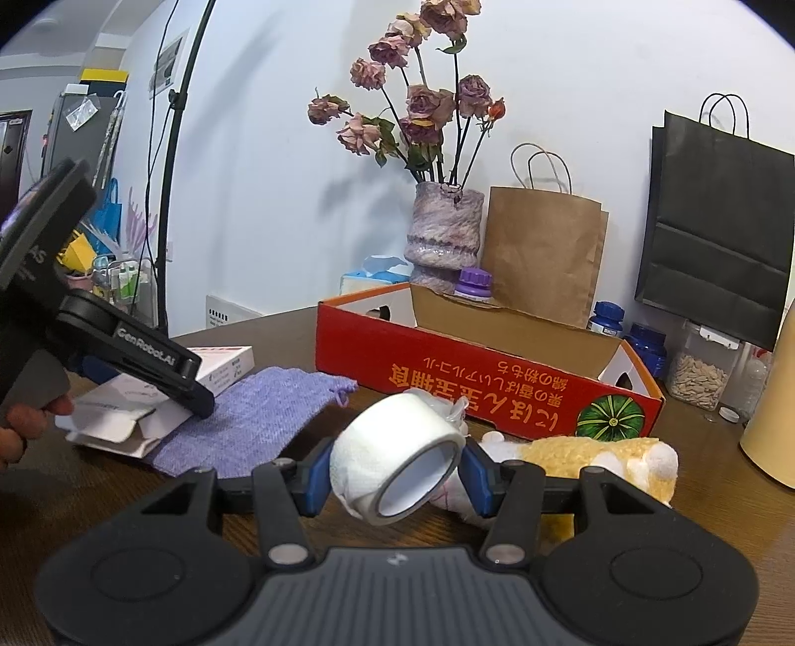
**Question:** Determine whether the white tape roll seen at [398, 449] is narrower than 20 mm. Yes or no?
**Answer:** no

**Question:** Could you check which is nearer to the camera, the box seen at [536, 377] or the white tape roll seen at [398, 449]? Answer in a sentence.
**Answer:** The white tape roll is the nearer one.

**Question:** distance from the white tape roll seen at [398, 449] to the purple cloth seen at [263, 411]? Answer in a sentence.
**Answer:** It comes to 150 mm.

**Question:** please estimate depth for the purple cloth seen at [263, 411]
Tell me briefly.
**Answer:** Roughly 232 mm from the viewpoint.

